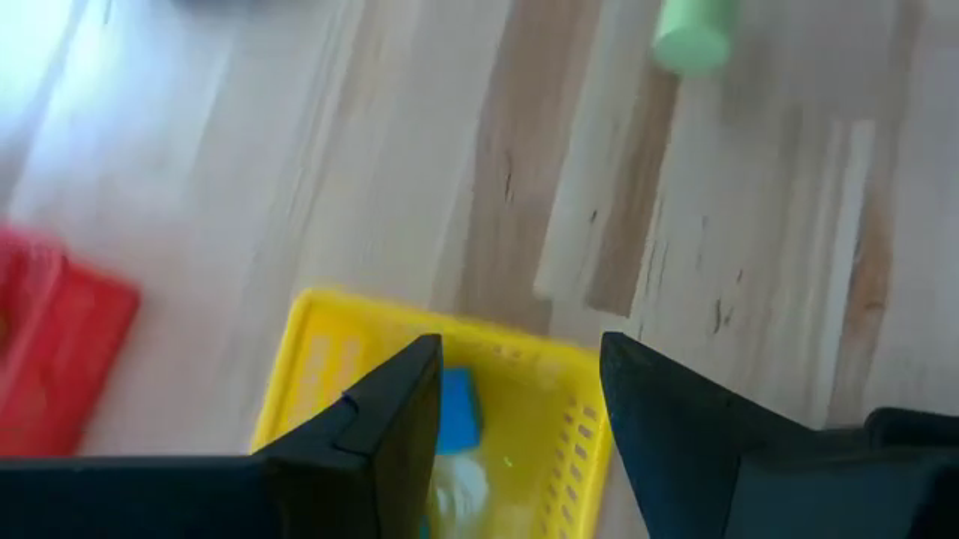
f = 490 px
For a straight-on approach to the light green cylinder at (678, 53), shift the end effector 0.073 m to the right and 0.074 m up.
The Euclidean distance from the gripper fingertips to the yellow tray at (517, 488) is 0.123 m.
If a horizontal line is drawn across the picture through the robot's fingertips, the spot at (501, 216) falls above it.
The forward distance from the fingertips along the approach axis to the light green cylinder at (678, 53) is 0.131 m.
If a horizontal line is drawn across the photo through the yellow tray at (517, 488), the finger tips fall above it.
